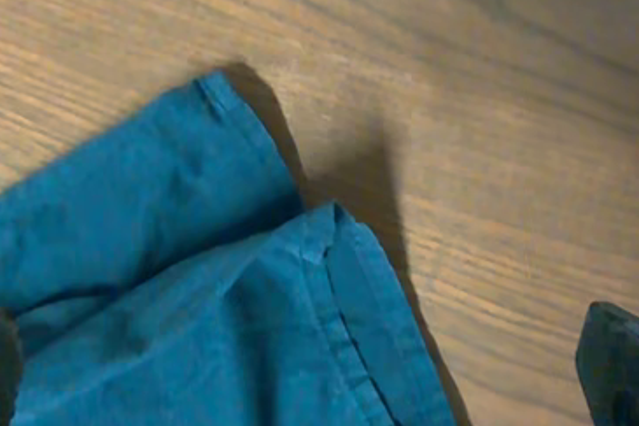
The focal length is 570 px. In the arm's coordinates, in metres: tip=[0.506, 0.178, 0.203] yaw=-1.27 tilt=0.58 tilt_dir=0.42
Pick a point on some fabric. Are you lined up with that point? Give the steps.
Fabric: pixel (223, 346)
Spot straight below the gripper: (327, 266)
Error right in the image ≈ -0.055 m
Error up in the image ≈ -0.043 m
Image right, in the arm's axes = (cos(yaw), sin(yaw)) = (cos(-1.27), sin(-1.27)) = (0.296, -0.955)
Image up, in the arm's axes = (-sin(yaw), cos(yaw)) = (0.955, 0.296)
Move = error right · image right + error up · image up = -0.055 · (0.296, -0.955) + (-0.043) · (0.955, 0.296) = (-0.057, 0.040) m
Target = tip + move = (0.506, 0.178) + (-0.057, 0.040) = (0.449, 0.218) m
Distance to move = √((-0.057)² + 0.040²) = 0.070 m
Lined up (within 0.02 m)? 0.070 ≥ 0.02, so no
